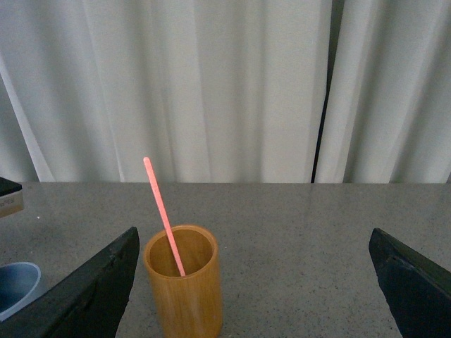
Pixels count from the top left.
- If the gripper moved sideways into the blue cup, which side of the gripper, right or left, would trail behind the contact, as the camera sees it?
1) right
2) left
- 1
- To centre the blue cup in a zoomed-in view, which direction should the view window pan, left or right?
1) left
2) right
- 1
